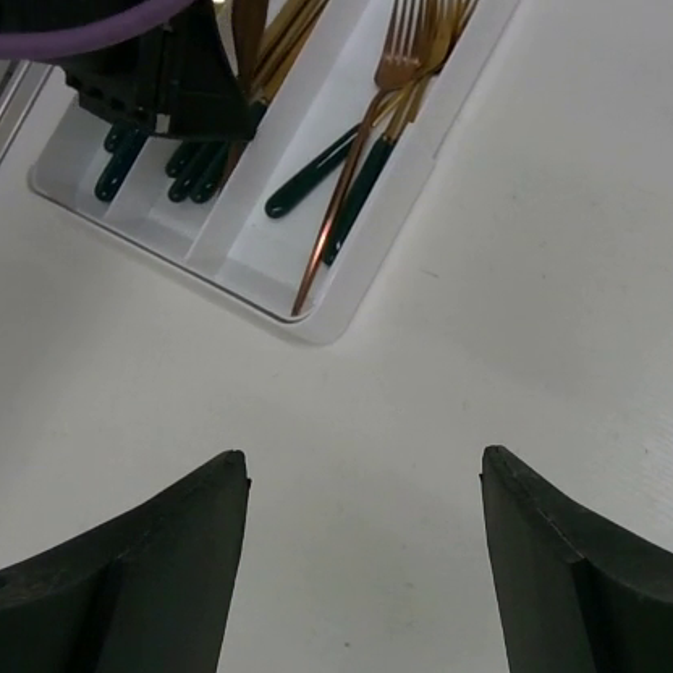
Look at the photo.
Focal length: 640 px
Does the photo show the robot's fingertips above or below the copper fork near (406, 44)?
below
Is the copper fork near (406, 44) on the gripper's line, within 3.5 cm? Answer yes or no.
no
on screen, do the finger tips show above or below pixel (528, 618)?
above
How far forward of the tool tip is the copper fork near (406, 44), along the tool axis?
13.4 in
